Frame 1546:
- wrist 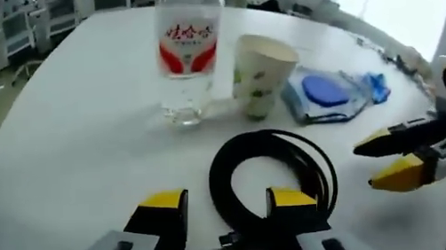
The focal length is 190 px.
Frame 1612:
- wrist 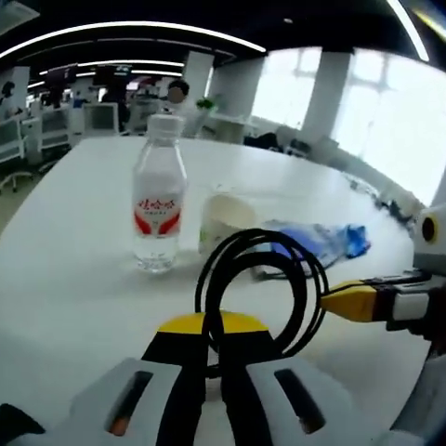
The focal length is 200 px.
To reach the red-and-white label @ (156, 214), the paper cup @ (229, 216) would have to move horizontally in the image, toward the left.
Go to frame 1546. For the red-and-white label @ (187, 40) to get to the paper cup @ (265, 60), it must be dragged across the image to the right.
